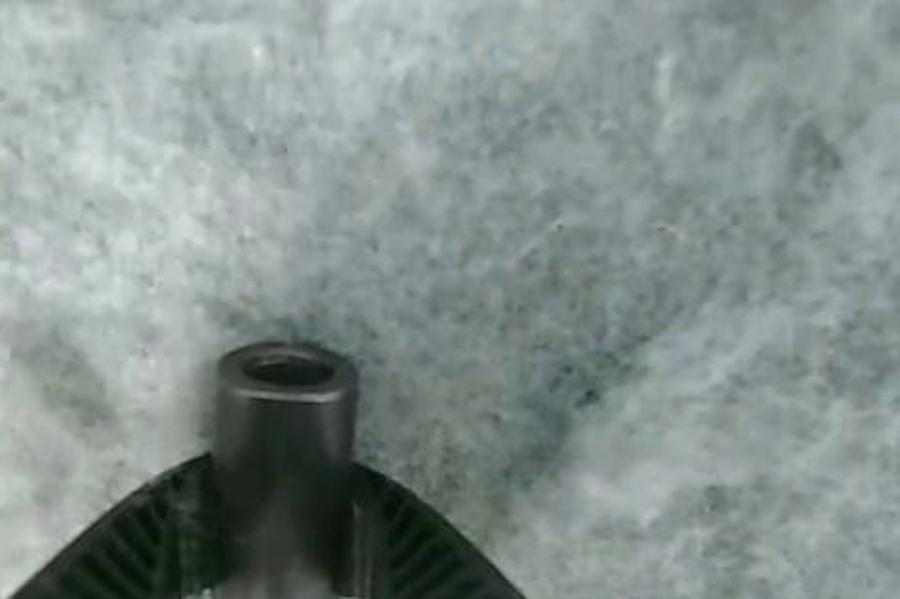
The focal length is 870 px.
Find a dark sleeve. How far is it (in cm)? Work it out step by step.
Position in the image: (286, 405)
Edges: (221, 485), (348, 489)
Span in pixels = √((348 − 221)² + (489 − 485)²) = 127 px
Physical span ≈ 1.6 cm
Depth = focal length × physical span / span in pixels = 870 × 1.6 / 127 = 11.0 cm
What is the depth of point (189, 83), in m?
0.104
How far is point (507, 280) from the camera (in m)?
0.112
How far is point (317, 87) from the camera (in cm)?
10.4
